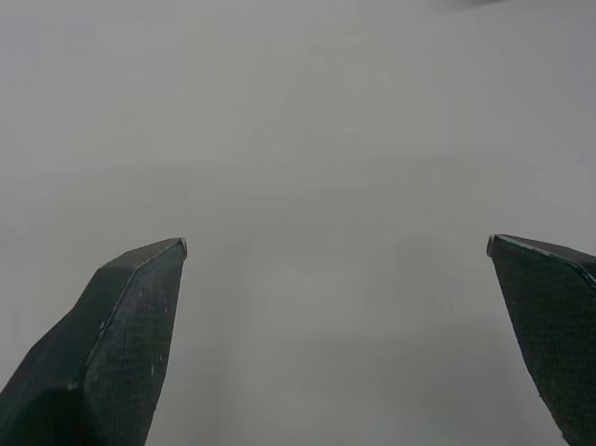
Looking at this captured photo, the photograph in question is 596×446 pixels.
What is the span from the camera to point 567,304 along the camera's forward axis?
2.93 inches

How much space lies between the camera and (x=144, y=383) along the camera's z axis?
0.242ft

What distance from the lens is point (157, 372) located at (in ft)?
0.262

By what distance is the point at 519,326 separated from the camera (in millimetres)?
90

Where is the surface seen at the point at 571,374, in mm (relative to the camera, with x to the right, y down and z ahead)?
(45, 25, 74)

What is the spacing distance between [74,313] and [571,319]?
7.8 cm

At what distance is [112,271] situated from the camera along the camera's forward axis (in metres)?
0.073

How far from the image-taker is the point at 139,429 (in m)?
0.071

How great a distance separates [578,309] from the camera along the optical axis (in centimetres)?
7.2

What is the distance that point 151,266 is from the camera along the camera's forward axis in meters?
0.080

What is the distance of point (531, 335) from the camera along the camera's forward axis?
0.283ft

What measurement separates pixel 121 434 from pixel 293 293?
2.46 inches

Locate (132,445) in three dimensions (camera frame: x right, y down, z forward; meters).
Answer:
(-0.026, 0.035, 0.068)

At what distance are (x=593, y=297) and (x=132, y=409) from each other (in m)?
0.073

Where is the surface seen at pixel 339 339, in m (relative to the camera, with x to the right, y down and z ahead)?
(0.010, 0.029, 0.112)
